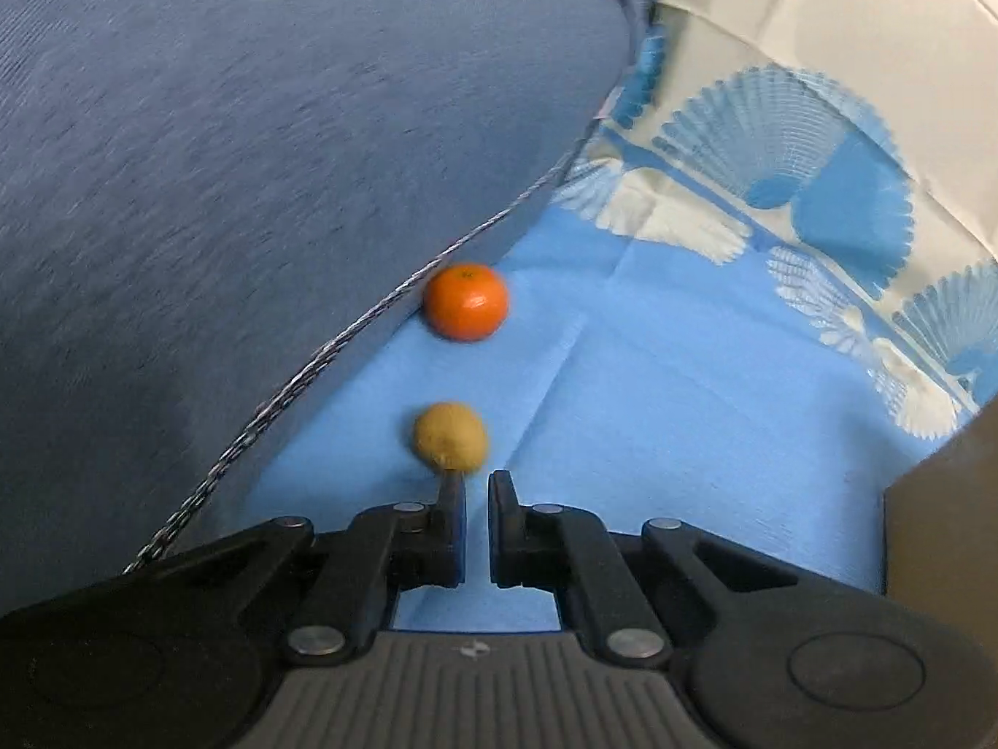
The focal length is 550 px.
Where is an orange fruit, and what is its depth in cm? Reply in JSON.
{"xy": [467, 300], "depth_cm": 24.9}
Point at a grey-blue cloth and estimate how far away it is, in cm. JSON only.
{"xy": [200, 115], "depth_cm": 7.9}
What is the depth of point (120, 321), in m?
0.077
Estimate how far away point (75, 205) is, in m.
0.062
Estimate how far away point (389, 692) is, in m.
0.053
